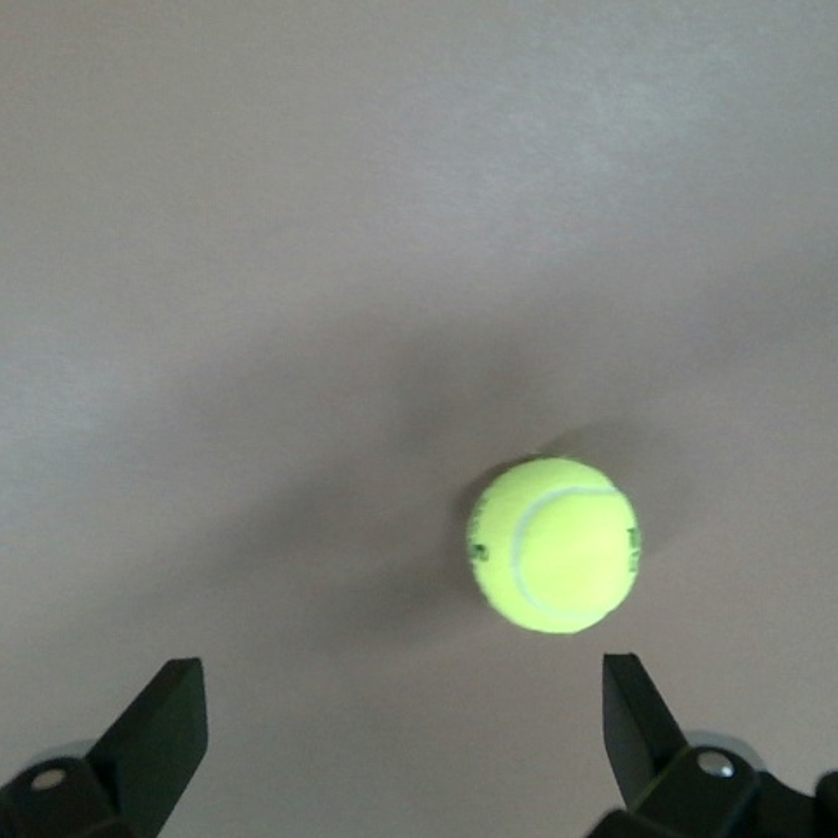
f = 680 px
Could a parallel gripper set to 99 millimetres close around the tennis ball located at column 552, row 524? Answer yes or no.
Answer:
yes
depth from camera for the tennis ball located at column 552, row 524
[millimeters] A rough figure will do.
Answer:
248 millimetres
